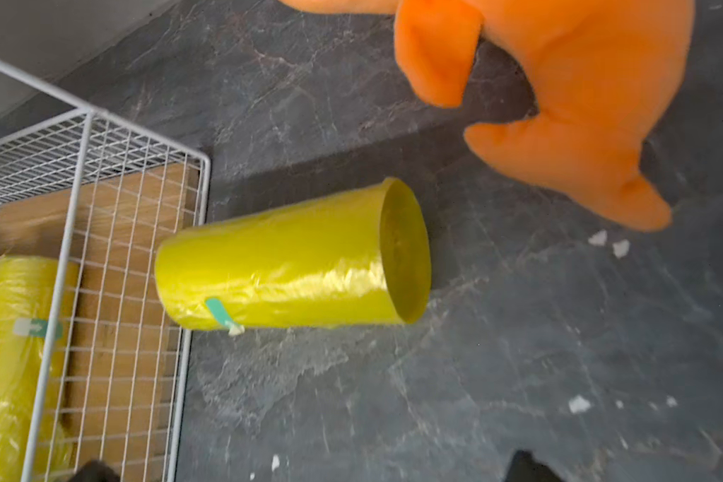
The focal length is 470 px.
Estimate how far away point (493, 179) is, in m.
0.195
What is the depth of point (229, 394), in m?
0.255
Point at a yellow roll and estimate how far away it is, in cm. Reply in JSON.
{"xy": [324, 261], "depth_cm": 18.2}
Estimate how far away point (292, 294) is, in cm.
19.2
